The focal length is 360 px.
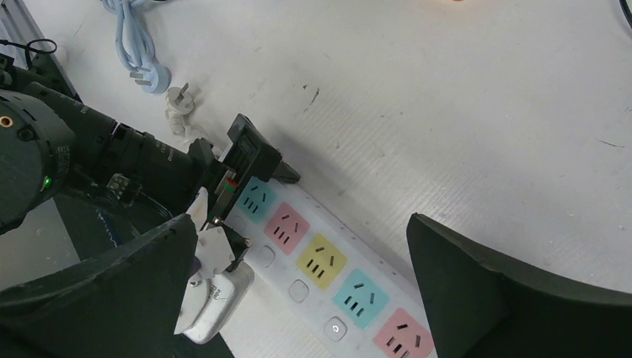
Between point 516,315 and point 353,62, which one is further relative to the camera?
point 353,62

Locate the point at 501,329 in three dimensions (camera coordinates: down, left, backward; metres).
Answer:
(0.034, -0.041, -0.082)

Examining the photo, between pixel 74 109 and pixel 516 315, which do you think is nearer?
pixel 516 315

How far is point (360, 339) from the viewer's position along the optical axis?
267 mm

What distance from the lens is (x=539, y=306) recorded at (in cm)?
6.9

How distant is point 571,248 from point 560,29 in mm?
157

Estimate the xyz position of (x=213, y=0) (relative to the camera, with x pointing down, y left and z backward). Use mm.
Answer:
(-210, 120, -421)

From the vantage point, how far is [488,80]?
0.28 meters

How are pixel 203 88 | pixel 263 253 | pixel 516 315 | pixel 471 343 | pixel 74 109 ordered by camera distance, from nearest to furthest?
pixel 516 315
pixel 471 343
pixel 74 109
pixel 263 253
pixel 203 88

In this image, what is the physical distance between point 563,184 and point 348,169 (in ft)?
0.51

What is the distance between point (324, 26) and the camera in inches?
13.80

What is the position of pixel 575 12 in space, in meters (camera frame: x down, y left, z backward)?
(-0.120, -0.186, -0.264)

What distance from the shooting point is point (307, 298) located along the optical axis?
290 mm

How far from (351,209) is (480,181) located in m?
0.10

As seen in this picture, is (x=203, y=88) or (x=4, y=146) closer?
(x=4, y=146)

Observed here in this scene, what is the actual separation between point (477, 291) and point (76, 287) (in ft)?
0.31

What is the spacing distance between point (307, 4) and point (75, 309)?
1.169 ft

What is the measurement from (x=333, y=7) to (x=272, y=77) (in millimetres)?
89

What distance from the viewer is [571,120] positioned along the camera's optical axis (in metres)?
0.26

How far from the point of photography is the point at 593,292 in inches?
2.90

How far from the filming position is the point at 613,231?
0.779ft

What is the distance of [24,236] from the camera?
0.53 meters

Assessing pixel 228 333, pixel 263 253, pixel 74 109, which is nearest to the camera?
pixel 74 109
